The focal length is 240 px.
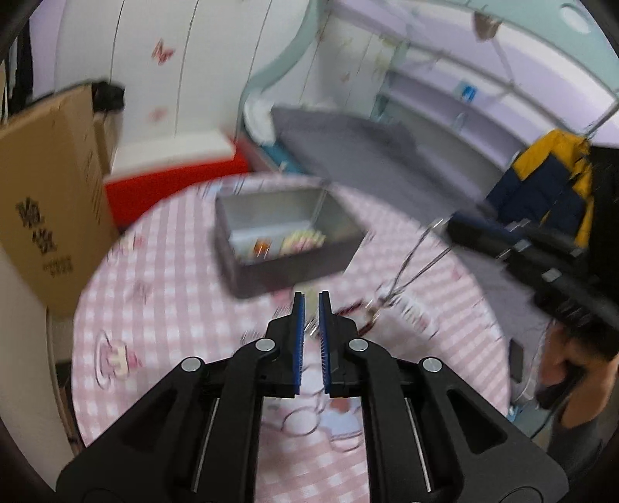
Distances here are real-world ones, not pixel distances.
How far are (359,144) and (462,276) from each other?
1.056 meters

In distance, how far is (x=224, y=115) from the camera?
3.982 feet

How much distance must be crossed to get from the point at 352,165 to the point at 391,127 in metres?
0.781

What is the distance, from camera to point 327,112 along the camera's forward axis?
4.153ft

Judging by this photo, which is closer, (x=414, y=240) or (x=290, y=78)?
(x=414, y=240)

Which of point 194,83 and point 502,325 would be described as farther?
point 194,83

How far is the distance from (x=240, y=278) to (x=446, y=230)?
16.2 centimetres

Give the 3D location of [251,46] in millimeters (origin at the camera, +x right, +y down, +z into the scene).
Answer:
(-325, -1049, 965)

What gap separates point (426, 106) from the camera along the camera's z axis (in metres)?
1.423

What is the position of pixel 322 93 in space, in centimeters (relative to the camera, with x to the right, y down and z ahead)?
(8.0, -100.4, 144.3)

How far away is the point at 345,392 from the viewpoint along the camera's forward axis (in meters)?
0.065

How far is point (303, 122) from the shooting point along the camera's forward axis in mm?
1169

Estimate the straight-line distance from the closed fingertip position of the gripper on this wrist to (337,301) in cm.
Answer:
13.7

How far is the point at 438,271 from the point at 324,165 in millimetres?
728

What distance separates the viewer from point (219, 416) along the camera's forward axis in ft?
0.146

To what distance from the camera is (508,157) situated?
1051 millimetres

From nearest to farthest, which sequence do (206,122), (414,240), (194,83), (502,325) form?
(414,240) < (502,325) < (194,83) < (206,122)

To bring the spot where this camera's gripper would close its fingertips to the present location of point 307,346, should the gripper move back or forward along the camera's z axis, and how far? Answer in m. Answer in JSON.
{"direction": "forward", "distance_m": 0.083}

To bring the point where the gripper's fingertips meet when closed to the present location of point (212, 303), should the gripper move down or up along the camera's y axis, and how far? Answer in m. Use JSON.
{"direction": "down", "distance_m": 0.029}

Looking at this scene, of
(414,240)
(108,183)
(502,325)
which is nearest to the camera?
(414,240)

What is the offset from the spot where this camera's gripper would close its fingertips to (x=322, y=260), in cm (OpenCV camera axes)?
(1.1, -1.3, 11.2)

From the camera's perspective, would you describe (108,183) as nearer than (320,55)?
Yes

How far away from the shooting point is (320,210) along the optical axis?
32.1 centimetres

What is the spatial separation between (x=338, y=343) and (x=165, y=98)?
1380 millimetres

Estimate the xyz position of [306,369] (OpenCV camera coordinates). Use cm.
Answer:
(-0.4, 11.9, 19.5)

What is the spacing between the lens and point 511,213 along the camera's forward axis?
3.232 ft

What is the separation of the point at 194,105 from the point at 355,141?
92.7 centimetres
